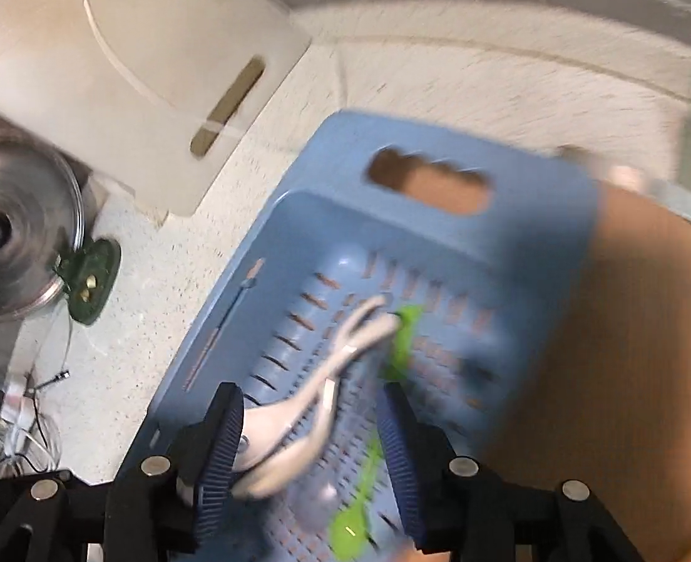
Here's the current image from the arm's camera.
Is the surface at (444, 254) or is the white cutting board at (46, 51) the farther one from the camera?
The white cutting board at (46, 51).
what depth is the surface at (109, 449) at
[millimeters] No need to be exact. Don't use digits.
Three hundred fifty millimetres.
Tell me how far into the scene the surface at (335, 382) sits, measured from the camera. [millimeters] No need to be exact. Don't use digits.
Two hundred thirty-eight millimetres.
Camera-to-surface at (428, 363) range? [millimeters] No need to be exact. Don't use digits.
Two hundred twenty-eight millimetres.
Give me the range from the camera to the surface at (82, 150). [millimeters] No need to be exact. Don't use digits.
Two hundred ninety-five millimetres.
